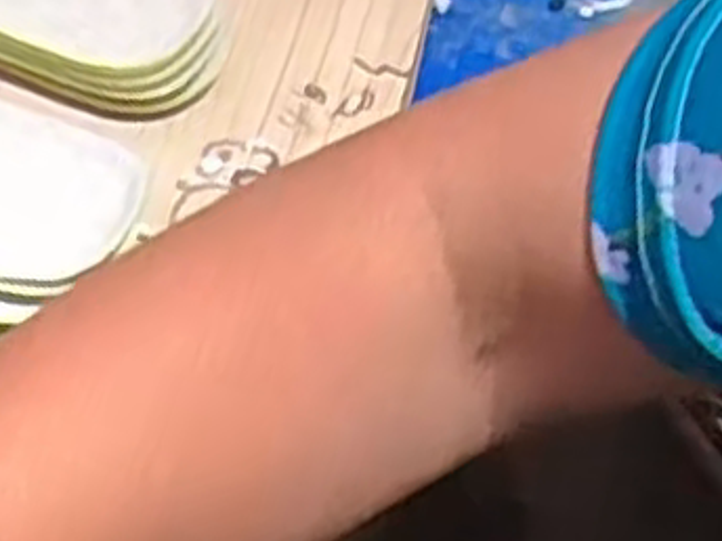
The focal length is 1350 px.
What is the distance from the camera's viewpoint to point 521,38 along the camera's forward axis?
67.2 centimetres

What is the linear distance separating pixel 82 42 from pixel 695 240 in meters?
0.35

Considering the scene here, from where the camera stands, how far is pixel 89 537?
254mm

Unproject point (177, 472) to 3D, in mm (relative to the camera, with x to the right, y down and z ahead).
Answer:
(-35, 38, 258)

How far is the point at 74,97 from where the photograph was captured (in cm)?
54.1

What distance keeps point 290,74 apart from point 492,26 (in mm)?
143

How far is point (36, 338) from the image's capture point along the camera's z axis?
0.887ft

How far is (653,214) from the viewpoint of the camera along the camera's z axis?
237 millimetres

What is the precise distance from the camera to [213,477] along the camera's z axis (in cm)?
26.0

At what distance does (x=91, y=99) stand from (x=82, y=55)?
18mm

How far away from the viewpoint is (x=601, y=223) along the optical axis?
24.4cm

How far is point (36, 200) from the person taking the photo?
512 mm

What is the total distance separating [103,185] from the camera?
0.50m

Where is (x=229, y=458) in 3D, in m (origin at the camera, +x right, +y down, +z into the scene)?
(-0.025, 0.036, 0.260)

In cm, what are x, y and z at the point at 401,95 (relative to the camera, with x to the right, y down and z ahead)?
(1.8, -7.5, 57.1)
